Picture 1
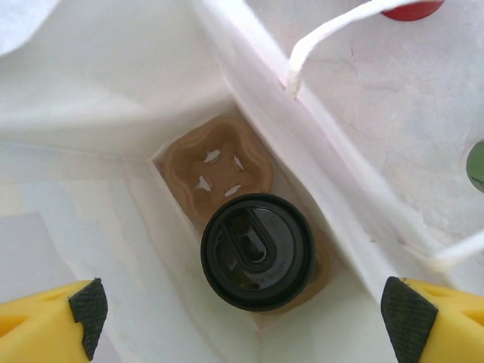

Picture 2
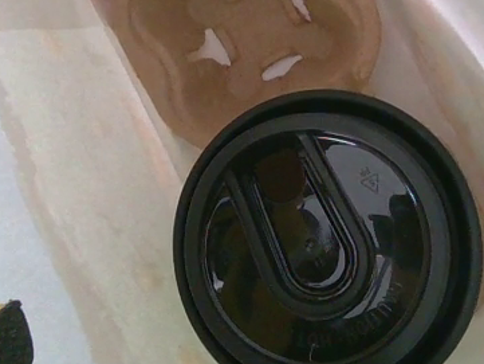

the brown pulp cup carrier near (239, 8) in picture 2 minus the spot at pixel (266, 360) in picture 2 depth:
11 cm
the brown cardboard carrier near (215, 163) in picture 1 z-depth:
35 cm
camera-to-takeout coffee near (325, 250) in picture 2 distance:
14 cm
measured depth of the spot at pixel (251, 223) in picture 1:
22 cm
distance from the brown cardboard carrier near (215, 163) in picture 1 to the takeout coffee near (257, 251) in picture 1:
16 cm
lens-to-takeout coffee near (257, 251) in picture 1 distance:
22 cm
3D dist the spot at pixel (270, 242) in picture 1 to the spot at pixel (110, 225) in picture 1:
11 cm
